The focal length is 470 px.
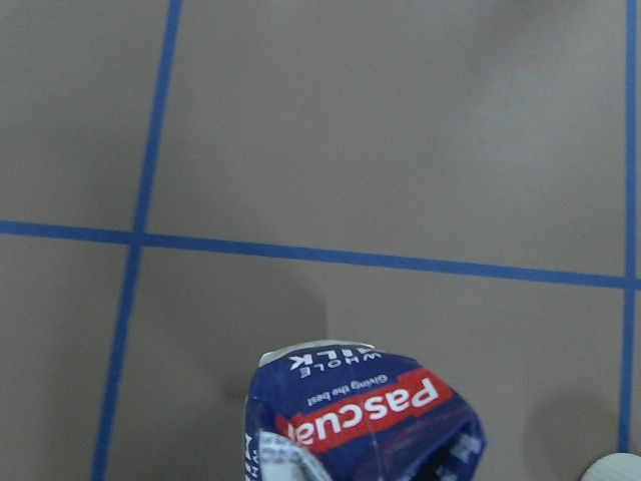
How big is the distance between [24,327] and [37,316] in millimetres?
12

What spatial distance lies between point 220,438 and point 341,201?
7.91 inches

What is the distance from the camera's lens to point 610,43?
15.98 inches

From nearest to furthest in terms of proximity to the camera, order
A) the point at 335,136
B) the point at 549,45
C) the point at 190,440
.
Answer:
1. the point at 190,440
2. the point at 335,136
3. the point at 549,45

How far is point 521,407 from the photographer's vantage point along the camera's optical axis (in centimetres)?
36.7

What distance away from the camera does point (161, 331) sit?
350mm

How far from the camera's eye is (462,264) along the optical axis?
0.37m

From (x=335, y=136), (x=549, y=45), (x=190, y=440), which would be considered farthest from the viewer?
(x=549, y=45)

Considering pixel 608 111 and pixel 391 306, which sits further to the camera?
pixel 608 111

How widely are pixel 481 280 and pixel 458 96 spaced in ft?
0.50

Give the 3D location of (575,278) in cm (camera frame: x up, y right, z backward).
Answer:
(-2.9, 20.8, -38.1)

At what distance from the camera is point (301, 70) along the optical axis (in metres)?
0.38

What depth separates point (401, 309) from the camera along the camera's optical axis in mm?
366

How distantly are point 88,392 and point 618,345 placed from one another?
416mm

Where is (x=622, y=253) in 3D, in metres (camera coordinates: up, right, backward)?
(-0.008, 0.252, -0.388)

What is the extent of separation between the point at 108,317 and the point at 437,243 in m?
0.26

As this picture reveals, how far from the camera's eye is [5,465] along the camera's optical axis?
33.2cm

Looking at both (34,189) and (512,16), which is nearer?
(34,189)

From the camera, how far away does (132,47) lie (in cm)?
37.1

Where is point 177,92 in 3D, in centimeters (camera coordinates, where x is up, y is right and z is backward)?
(12.0, -11.4, -37.0)

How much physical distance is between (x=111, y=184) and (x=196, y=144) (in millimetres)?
72

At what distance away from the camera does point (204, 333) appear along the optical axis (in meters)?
0.35

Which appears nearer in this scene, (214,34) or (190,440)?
(190,440)
